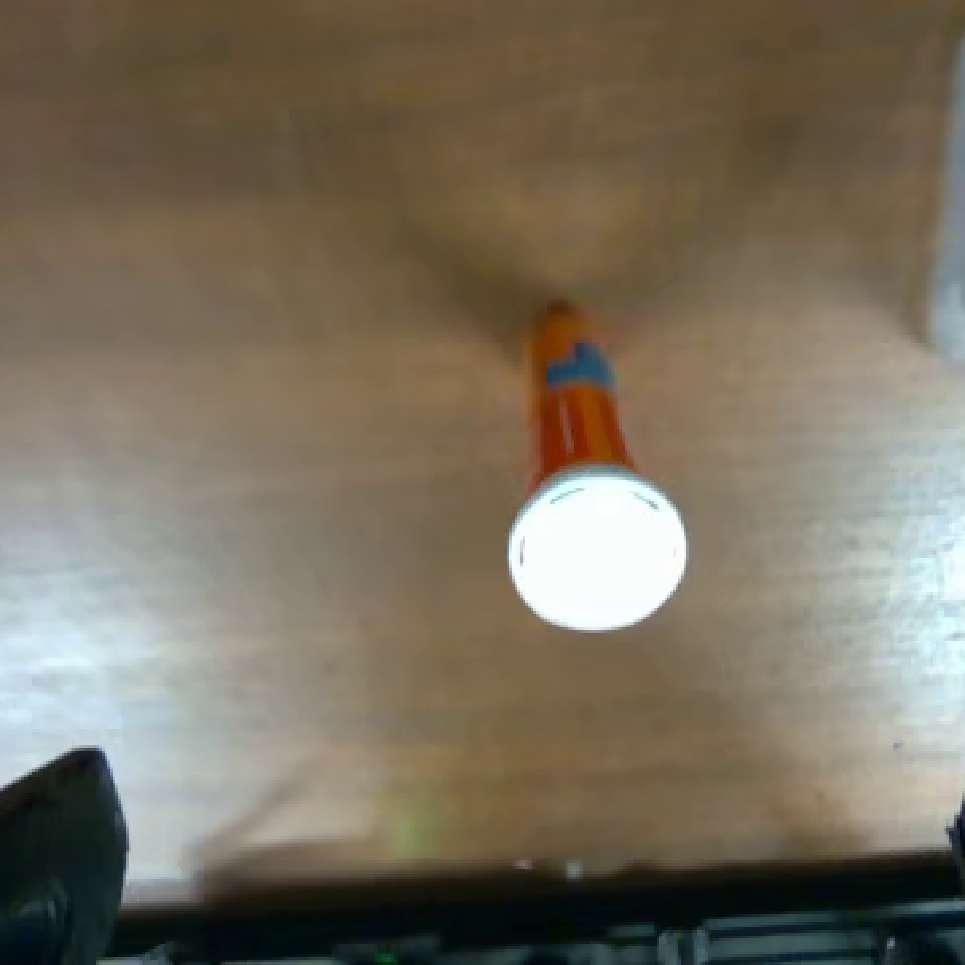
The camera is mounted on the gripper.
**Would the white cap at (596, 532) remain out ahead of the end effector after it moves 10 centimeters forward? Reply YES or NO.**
NO

